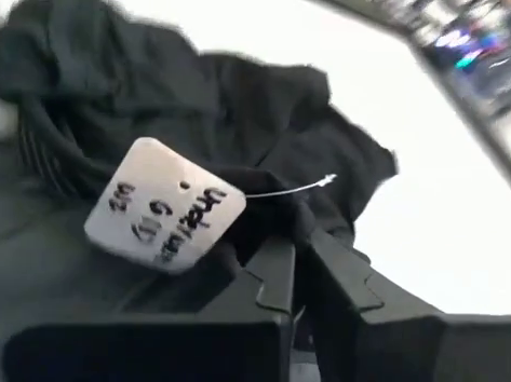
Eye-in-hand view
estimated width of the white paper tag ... 4.0 cm
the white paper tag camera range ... 12.0 cm
